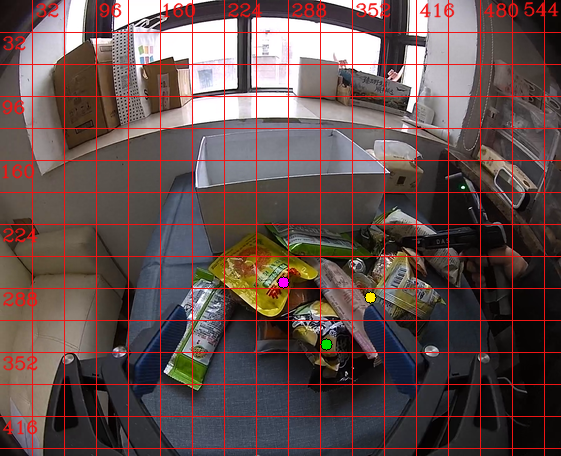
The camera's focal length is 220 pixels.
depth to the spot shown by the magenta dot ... 0.227 m
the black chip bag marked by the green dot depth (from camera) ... 0.190 m
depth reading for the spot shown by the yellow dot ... 0.242 m
